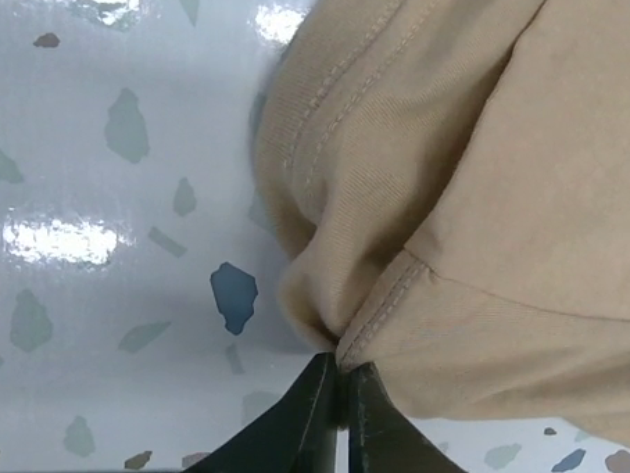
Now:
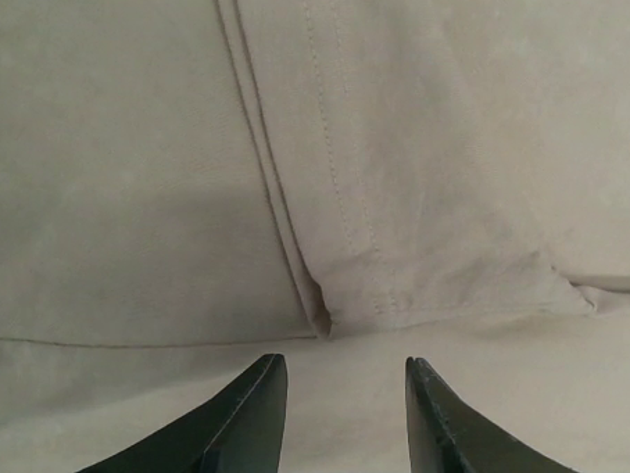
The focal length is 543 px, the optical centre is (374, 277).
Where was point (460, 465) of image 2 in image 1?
on the gripper
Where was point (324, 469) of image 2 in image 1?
out of view
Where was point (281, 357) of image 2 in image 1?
on the gripper
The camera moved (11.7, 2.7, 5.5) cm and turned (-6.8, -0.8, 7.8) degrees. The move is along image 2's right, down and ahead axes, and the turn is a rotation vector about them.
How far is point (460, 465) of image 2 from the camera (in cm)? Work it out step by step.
In image 1: it moves with the camera, so can't triangulate
Estimated depth ≈ 7.7 cm
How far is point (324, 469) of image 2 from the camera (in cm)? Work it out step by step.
In image 1: out of view, so can't triangulate
Estimated depth ≈ 20.5 cm
